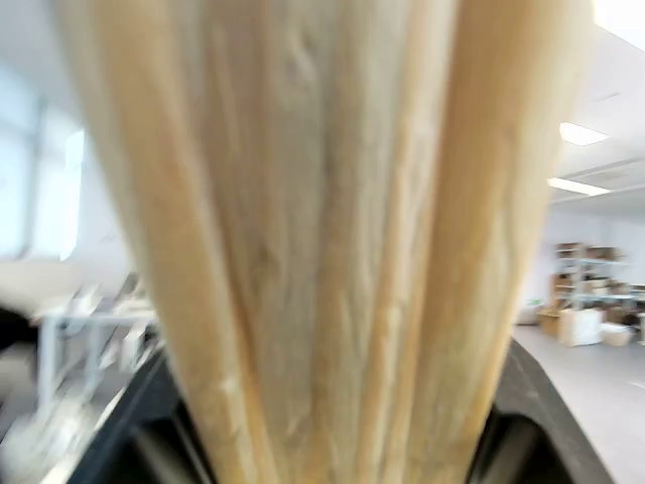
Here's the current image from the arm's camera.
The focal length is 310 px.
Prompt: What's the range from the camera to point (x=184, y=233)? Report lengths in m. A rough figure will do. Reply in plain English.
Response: Around 0.05 m.

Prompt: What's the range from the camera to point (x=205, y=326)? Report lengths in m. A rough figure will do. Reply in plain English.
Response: Around 0.05 m.

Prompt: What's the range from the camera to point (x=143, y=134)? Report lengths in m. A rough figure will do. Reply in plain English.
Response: Around 0.05 m.

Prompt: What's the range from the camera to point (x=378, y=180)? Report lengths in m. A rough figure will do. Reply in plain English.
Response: Around 0.05 m.

